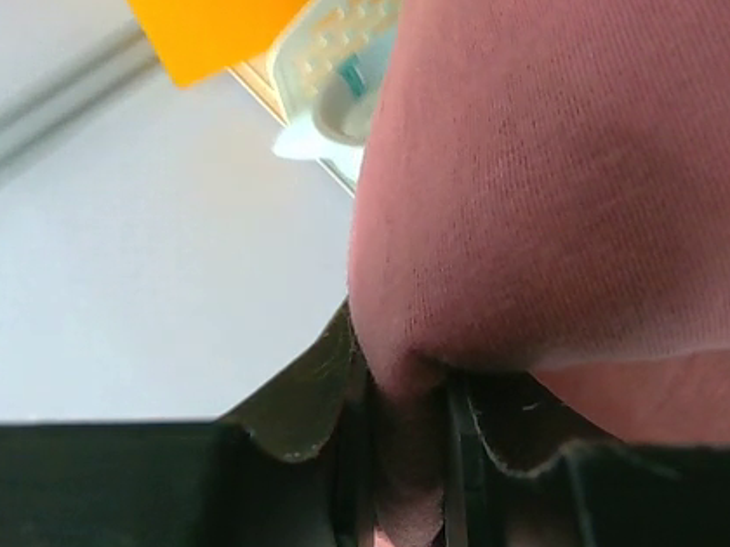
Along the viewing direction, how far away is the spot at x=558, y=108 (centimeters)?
About 10.3 centimeters.

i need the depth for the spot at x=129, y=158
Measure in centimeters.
Maybe 49.5 centimeters.

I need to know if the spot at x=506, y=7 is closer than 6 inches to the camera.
Yep.

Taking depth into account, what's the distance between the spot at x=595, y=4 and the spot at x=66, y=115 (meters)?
0.480 meters

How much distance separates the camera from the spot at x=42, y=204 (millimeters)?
About 489 millimeters.

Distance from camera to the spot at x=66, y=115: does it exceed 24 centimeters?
Yep.

